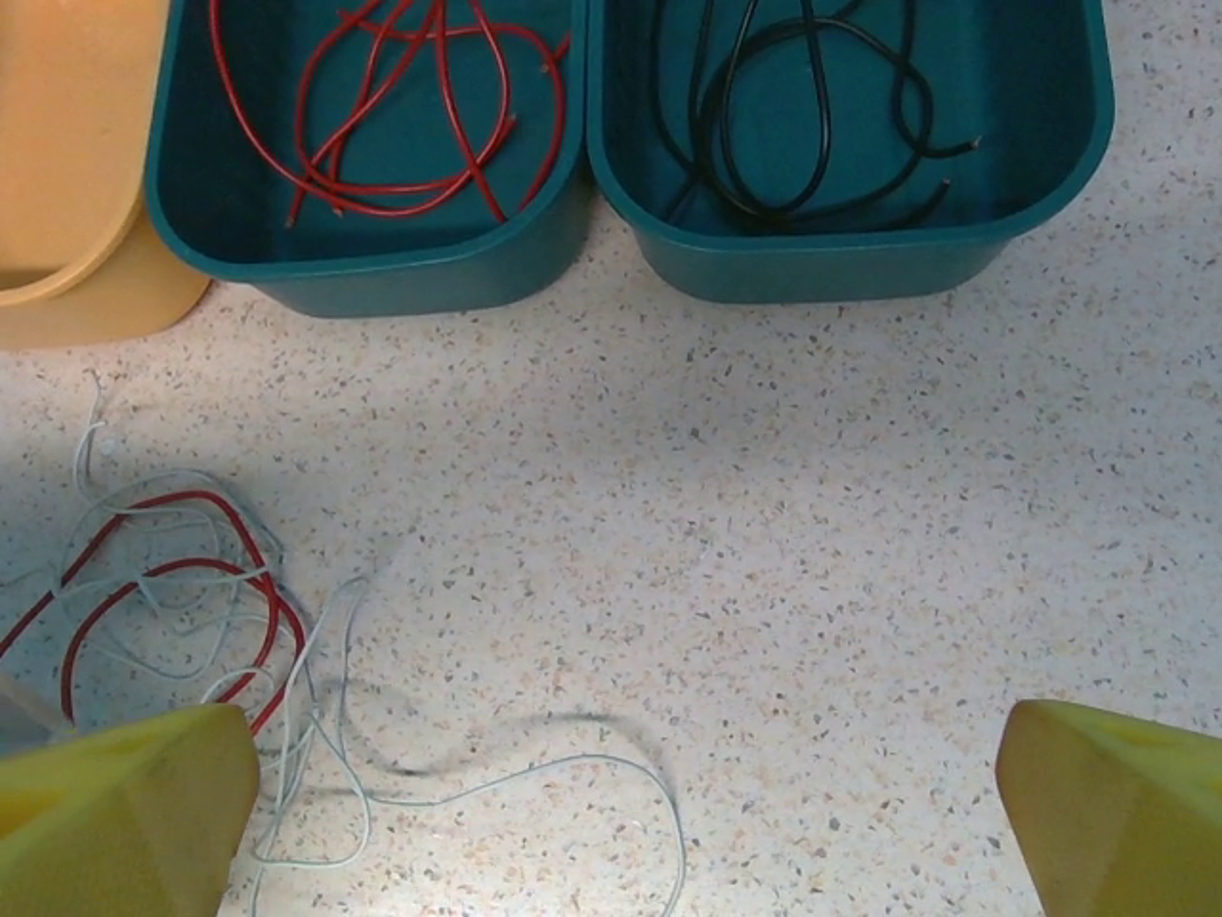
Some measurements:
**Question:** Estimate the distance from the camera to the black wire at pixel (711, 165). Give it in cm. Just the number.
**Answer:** 30.4

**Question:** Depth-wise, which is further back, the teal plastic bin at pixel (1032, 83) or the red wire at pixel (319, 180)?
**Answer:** red wire

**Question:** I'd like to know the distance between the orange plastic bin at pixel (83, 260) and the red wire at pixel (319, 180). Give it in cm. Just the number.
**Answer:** 10.3

